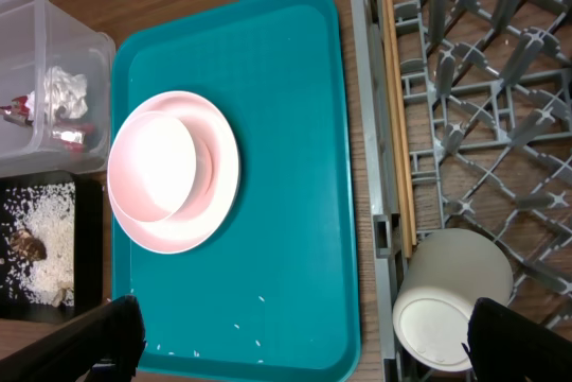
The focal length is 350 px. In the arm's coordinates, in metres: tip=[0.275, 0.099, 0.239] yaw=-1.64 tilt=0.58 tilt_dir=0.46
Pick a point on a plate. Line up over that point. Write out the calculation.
Plate: pixel (170, 237)
Going straight down, the gripper lands at: (371, 253)
Error right in the image ~ -0.240 m
Error up in the image ~ -0.003 m
Image right, in the arm's axes = (cos(yaw), sin(yaw)) = (cos(-1.64), sin(-1.64)) = (-0.069, -0.998)
Image up, in the arm's axes = (-sin(yaw), cos(yaw)) = (0.998, -0.069)
Move = error right * image right + error up * image up = -0.240 * (-0.069, -0.998) + (-0.003) * (0.998, -0.069) = (0.014, 0.240) m
Goal = tip + move = (0.275, 0.099) + (0.014, 0.240) = (0.289, 0.339) m
Length of the move = sqrt(0.014**2 + 0.240**2) = 0.240 m
Lined up to begin with (within 0.02 m)? 0.240 >= 0.02, so no
